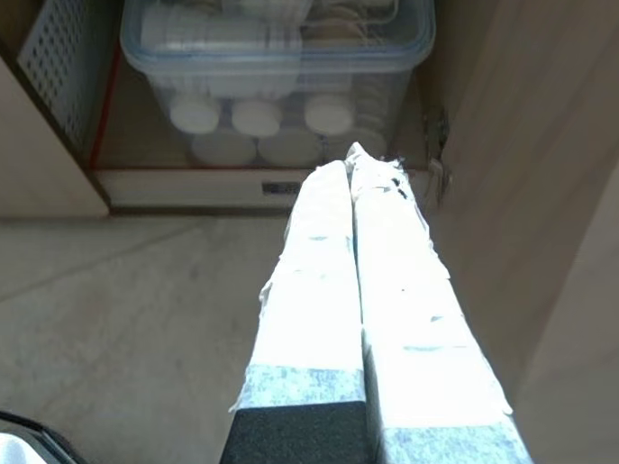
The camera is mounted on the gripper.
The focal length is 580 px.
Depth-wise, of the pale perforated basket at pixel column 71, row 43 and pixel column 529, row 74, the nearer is pixel column 529, row 74.
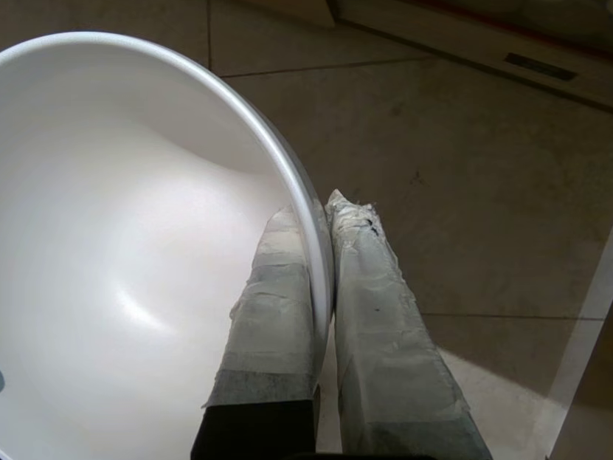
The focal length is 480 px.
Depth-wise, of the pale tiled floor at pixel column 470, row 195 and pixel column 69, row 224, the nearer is pixel column 69, row 224.
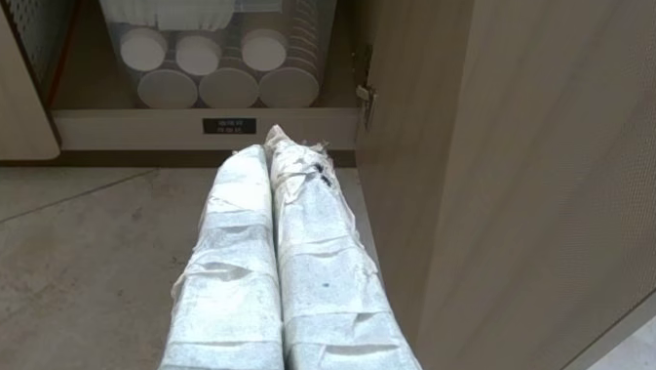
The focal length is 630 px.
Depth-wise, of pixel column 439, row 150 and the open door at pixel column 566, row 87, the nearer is the open door at pixel column 566, row 87.
